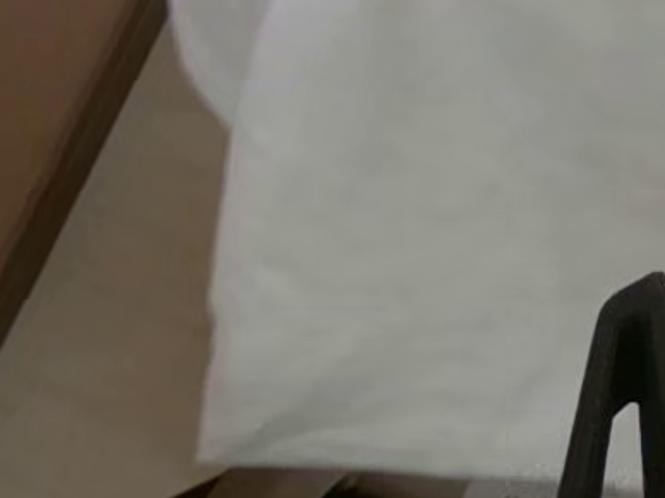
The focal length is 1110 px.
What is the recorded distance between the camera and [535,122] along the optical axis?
289mm

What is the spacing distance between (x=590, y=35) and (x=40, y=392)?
1.080 m

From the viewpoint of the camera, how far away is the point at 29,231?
4.078ft

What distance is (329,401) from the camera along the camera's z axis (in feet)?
1.368

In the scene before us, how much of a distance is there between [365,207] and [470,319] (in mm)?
62

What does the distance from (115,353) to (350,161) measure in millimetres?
916

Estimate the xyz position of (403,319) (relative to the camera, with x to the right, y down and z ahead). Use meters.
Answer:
(0.024, 0.023, 0.375)

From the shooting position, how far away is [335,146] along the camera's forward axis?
0.318m

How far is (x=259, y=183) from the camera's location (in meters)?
0.344

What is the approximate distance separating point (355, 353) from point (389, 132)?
0.360ft

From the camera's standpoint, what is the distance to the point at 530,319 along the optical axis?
35.7 centimetres

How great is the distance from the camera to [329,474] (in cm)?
71.7

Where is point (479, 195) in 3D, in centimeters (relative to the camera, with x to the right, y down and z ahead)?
(4.2, -1.5, 31.7)

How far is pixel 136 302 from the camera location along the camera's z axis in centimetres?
119.4

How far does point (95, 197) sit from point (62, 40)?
0.179 meters

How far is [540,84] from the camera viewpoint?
0.915 ft

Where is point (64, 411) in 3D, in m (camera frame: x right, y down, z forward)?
(-0.267, 0.171, 1.232)

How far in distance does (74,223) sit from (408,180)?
3.266ft
